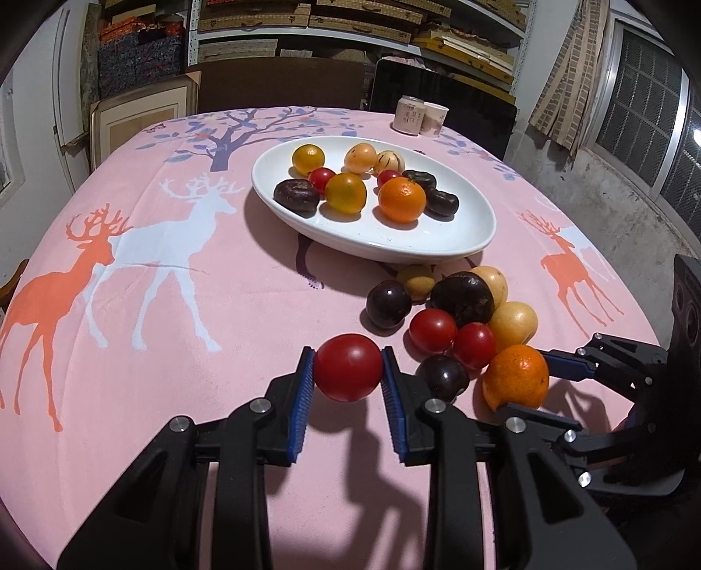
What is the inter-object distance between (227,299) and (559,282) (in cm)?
35.6

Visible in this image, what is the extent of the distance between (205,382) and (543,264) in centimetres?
36.8

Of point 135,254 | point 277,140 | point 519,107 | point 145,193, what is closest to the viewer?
point 135,254

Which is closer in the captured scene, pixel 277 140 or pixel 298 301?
pixel 298 301

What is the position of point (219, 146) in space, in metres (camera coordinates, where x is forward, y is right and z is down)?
(0.345, -0.199, -0.223)

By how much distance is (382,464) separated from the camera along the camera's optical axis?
118 mm

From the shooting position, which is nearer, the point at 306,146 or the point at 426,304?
the point at 426,304

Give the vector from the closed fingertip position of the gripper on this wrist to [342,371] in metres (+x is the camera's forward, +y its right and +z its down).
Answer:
(-0.026, -0.001, -0.002)

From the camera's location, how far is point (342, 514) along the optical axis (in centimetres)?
9.6

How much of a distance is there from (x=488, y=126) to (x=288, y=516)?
1.879 metres

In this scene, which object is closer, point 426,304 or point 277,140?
point 426,304

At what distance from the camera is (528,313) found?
0.160 m

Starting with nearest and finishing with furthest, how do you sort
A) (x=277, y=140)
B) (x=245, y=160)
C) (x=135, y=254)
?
(x=135, y=254), (x=245, y=160), (x=277, y=140)

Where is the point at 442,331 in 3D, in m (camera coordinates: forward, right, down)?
(0.156, 0.058, 0.026)

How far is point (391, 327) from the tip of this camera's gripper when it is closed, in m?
0.052

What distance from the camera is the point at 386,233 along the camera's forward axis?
235 mm

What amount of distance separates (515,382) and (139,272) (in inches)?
10.71

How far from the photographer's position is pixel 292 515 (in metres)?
0.092

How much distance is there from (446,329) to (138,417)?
190 mm

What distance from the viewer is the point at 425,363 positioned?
0.478ft

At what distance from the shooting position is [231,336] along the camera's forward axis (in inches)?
6.02

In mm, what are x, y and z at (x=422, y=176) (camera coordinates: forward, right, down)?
(288, 89, -132)

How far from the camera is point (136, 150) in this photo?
0.319 metres

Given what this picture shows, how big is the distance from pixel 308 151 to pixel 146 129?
1.647 feet

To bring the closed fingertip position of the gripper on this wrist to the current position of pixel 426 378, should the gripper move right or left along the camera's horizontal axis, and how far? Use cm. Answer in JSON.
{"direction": "right", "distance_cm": 4.4}

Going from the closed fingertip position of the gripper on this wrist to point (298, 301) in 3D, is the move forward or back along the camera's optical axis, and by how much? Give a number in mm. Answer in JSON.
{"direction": "forward", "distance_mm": 51}

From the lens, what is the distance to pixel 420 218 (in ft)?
0.865
